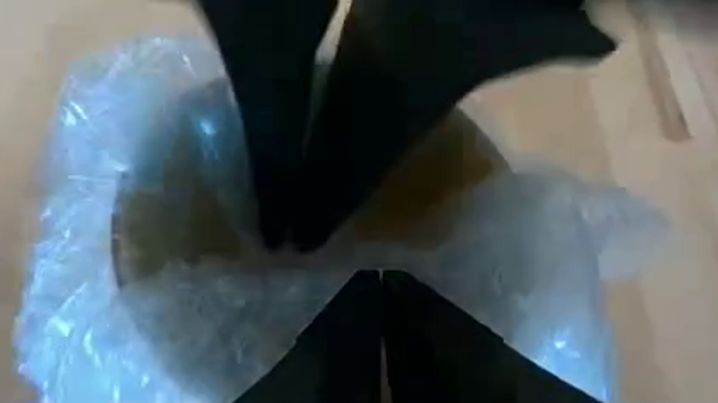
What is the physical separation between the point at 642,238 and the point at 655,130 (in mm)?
69

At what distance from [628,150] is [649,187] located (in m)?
0.022

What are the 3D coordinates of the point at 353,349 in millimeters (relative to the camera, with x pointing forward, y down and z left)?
(72, 19, 1)

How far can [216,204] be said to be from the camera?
0.147 meters

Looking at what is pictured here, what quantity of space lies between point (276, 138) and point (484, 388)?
0.071 metres

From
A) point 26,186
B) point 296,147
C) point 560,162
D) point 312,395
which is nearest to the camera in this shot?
point 312,395

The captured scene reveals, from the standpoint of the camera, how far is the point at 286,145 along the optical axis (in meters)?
0.118

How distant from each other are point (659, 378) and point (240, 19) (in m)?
0.212

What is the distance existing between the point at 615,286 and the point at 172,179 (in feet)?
0.616

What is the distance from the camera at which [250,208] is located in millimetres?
146

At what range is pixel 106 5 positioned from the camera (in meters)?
0.277

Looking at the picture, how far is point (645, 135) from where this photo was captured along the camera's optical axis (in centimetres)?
28.6

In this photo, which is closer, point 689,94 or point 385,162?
point 385,162

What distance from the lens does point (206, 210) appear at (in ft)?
0.481

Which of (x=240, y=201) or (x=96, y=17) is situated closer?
(x=240, y=201)

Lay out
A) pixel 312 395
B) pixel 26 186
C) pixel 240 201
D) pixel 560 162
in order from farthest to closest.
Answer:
pixel 560 162 > pixel 26 186 > pixel 240 201 > pixel 312 395

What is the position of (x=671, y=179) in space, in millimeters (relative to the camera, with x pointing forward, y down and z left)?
(274, -11, -151)

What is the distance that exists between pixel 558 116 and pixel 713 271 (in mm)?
99

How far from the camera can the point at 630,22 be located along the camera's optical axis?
0.332 m

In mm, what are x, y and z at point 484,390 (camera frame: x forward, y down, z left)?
(63, 21, -14)

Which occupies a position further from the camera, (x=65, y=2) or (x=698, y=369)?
(x=65, y=2)

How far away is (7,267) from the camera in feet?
0.663

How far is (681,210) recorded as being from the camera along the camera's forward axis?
0.265 m
